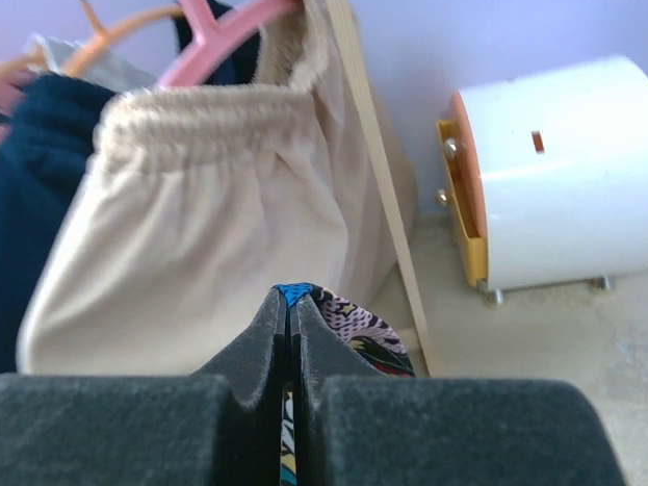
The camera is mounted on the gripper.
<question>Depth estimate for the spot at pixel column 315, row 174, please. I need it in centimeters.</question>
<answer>around 31.1 centimetres</answer>
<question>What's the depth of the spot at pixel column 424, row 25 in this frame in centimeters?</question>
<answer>around 54.1 centimetres</answer>
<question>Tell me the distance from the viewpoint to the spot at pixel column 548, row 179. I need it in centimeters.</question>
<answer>around 44.2 centimetres</answer>
